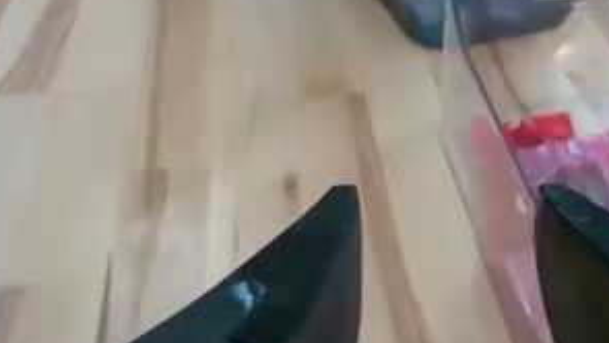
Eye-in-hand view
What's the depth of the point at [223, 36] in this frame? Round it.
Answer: 44cm
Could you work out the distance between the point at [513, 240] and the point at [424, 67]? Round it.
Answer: 14cm
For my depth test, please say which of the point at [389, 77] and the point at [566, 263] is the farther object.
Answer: the point at [389, 77]
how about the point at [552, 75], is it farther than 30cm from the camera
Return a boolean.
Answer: true
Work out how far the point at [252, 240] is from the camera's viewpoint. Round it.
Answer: 32cm
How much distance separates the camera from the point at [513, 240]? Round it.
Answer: 32cm
